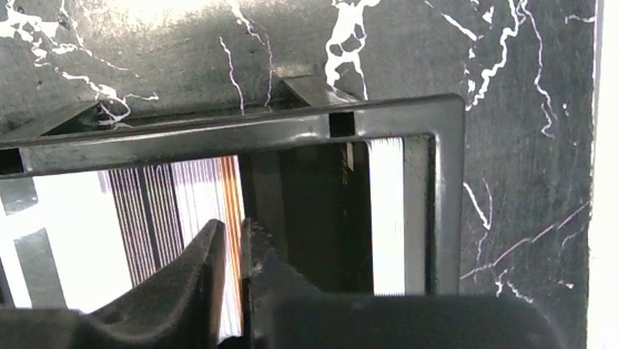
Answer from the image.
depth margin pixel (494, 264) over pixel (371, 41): 4.3 centimetres
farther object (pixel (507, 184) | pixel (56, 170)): pixel (507, 184)
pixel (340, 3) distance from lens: 19.7 centimetres
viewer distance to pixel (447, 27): 20.8 centimetres
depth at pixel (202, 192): 17.6 centimetres
